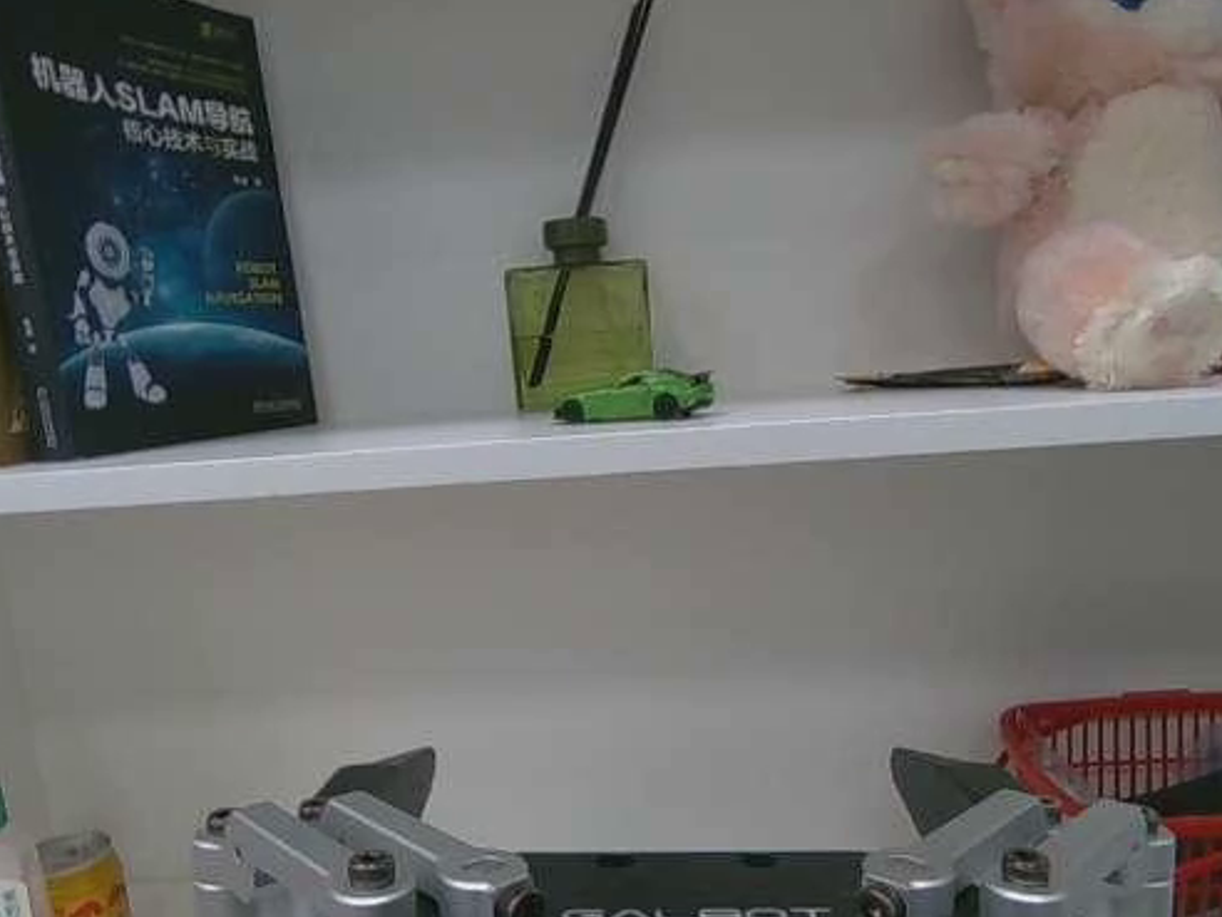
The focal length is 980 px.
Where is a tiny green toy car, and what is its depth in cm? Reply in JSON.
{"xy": [634, 396], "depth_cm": 47.4}
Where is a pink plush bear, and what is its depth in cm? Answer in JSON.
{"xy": [1171, 157], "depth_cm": 50.8}
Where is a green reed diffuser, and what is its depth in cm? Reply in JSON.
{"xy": [579, 316], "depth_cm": 61.5}
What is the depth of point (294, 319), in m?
0.64
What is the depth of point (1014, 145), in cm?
52.0
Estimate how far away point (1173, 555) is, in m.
0.67
